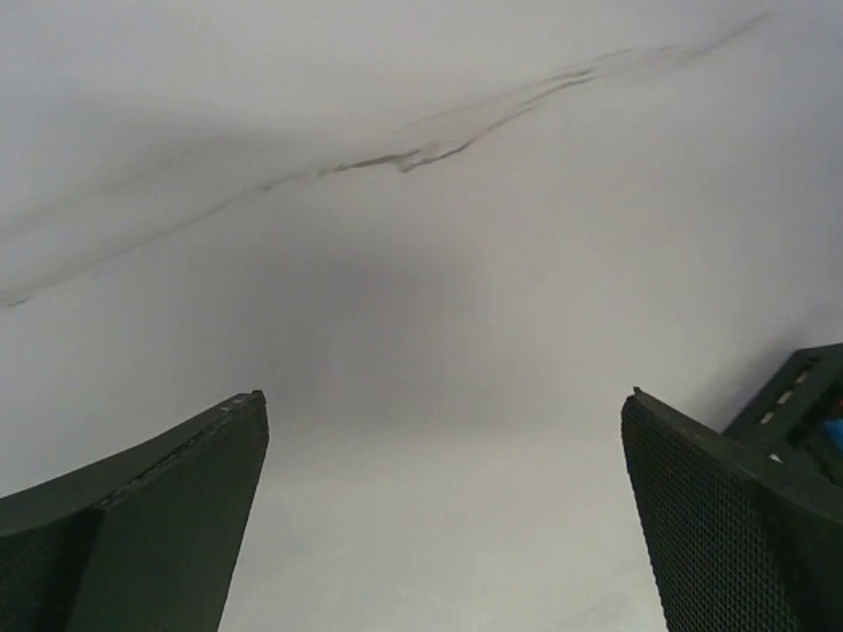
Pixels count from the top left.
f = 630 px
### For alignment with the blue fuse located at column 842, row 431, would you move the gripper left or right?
Right

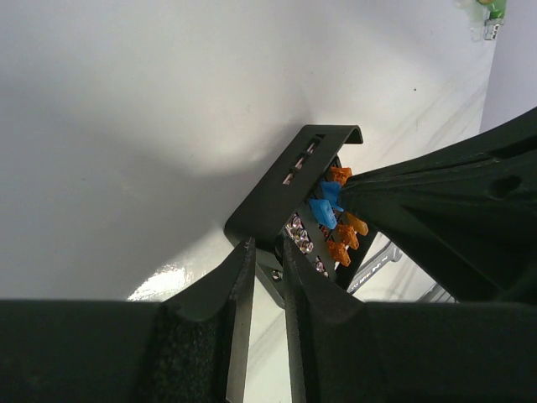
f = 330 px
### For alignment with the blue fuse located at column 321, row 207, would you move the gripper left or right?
Right

